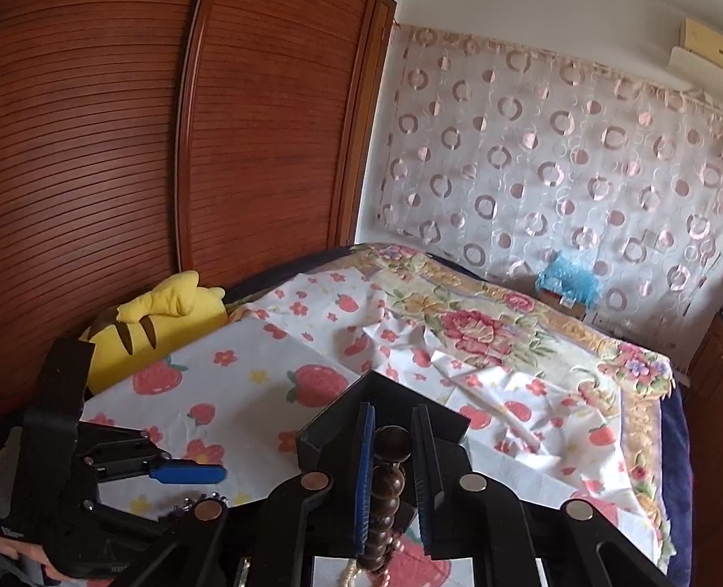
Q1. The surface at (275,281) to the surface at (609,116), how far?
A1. The surface at (275,281) and the surface at (609,116) are 6.2 feet apart.

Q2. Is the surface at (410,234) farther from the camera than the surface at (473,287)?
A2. yes

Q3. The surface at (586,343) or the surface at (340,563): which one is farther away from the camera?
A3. For the surface at (586,343) versus the surface at (340,563), the deeper object is the surface at (586,343).

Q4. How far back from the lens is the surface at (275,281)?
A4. The surface at (275,281) is at a depth of 3.7 feet.

